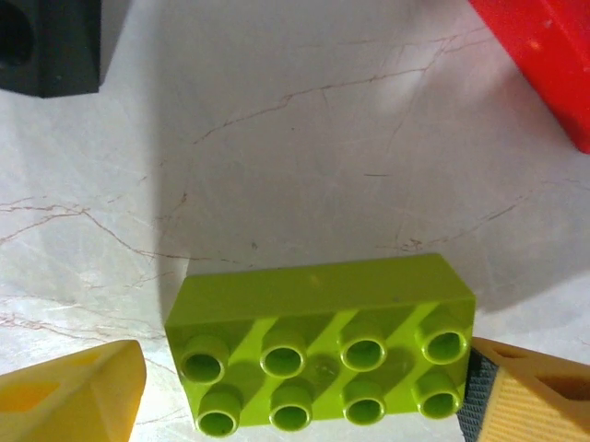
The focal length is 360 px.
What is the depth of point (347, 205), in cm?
8.4
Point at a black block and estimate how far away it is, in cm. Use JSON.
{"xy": [46, 41], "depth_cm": 5.4}
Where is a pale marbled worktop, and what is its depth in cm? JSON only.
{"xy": [304, 138], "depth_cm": 7.8}
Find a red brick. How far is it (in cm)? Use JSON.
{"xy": [544, 64], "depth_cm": 6.5}
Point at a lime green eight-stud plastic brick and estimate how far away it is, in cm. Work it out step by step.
Location: (323, 341)
Endpoints: (173, 360), (472, 334)
Apparent size = sqrt((472 - 173)**2 + (360 - 334)**2) = 300 px
Physical size ~ 6.3 cm
Depth = focal length * physical size / apparent size = 360 * 6.3 / 300 = 7.6 cm
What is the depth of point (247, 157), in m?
0.08
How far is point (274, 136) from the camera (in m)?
0.08
